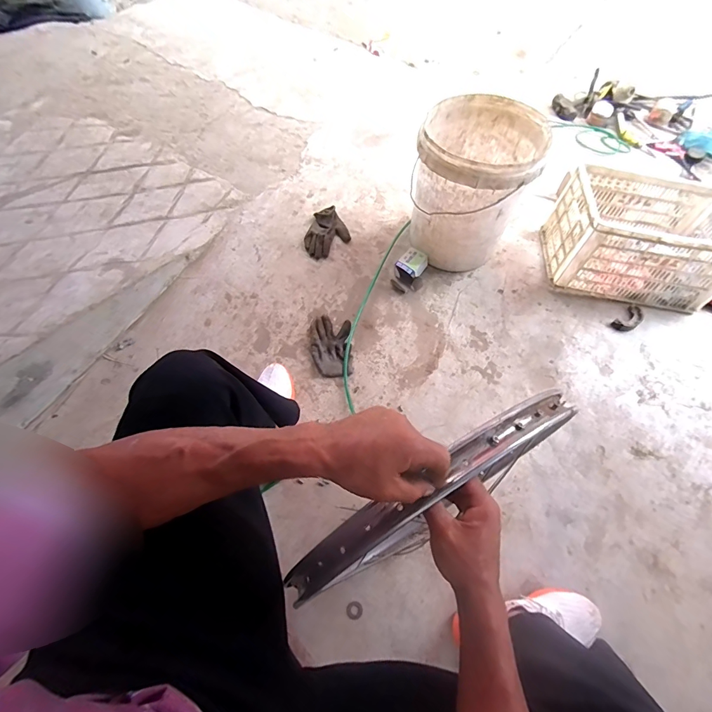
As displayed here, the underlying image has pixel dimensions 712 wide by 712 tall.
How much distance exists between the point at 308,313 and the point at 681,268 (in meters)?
1.00

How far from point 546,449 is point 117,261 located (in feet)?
4.03

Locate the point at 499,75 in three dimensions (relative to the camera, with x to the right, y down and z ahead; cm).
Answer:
(71.6, -139.9, 192.3)

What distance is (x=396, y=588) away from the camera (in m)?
0.79

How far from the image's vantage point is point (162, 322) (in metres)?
1.08

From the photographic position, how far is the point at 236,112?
1555 mm

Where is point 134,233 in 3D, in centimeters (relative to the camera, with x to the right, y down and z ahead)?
(-66.4, -36.8, 115.6)

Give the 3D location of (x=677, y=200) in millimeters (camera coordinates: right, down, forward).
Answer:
(942, -457, 1131)

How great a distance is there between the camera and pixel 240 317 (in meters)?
1.10

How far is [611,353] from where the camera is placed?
102.4 cm

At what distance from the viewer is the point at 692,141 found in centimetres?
164.1

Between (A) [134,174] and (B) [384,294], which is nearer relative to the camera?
(B) [384,294]

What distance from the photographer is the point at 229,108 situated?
5.151 ft

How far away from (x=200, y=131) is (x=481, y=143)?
107.1 centimetres

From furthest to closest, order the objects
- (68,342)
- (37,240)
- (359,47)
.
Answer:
(359,47) > (37,240) > (68,342)

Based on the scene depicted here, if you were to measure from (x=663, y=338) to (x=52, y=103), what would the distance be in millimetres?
2280

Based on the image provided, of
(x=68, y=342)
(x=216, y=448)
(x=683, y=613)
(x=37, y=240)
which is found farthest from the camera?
(x=37, y=240)

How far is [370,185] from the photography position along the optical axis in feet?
4.47

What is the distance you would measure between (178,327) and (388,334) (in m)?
0.58

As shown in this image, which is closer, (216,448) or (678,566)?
(216,448)

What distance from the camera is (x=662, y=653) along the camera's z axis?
29.04 inches

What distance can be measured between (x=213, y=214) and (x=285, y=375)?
67.7cm

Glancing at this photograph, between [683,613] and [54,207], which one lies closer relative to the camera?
[683,613]
